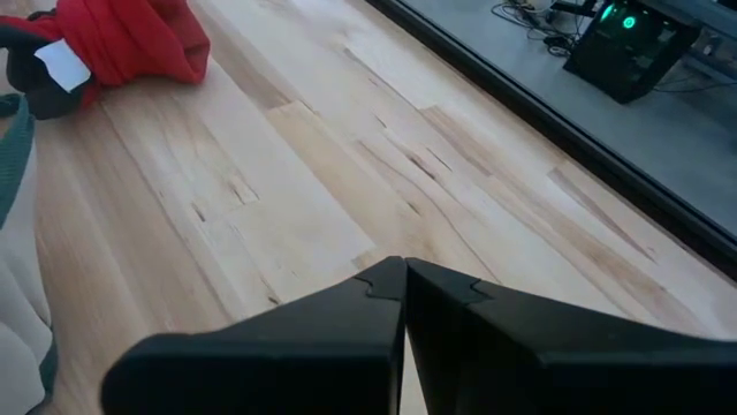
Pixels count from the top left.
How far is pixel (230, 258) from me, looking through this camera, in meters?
0.216 m
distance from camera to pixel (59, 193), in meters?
0.220 m
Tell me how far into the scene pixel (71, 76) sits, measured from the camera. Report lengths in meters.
0.236 m
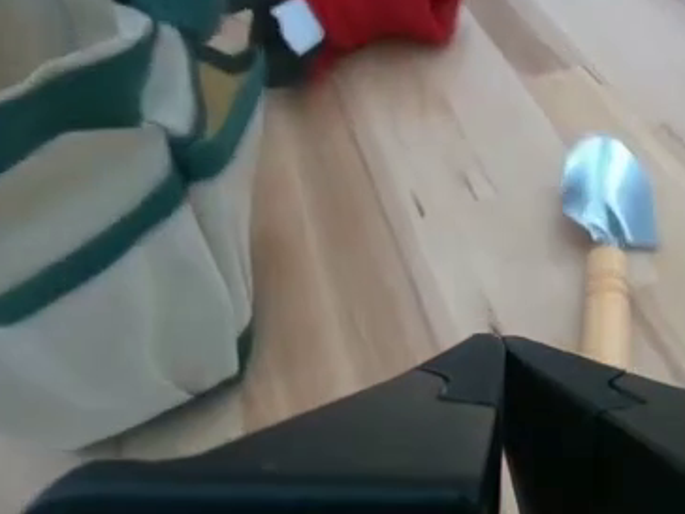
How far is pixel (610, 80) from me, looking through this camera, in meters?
0.320 m
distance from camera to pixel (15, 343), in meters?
0.170 m
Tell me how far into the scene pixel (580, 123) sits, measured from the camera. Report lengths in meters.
0.303 m
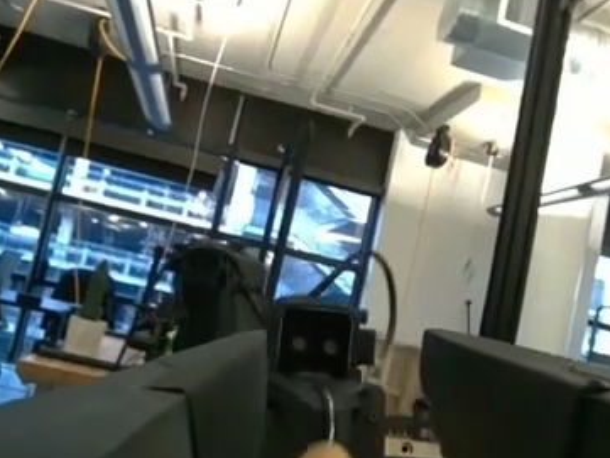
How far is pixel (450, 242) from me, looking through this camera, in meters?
5.074 m
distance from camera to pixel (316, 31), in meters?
4.178 m
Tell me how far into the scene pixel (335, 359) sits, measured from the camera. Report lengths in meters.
0.325 m
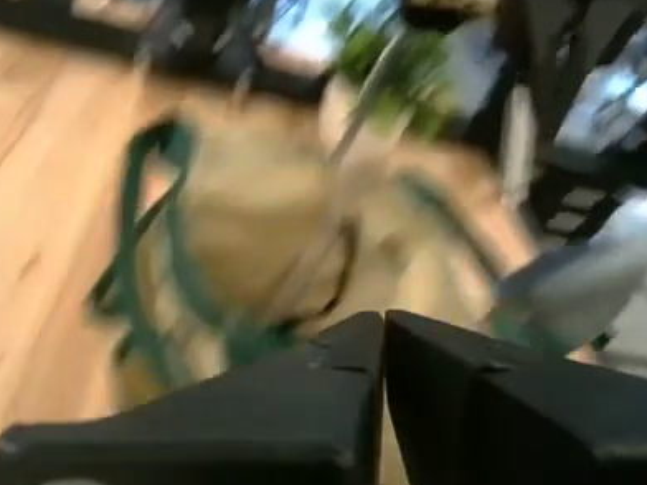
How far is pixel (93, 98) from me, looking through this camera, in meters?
0.526 m
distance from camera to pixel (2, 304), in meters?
0.319 m
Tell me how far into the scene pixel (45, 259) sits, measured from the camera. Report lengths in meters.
0.355 m
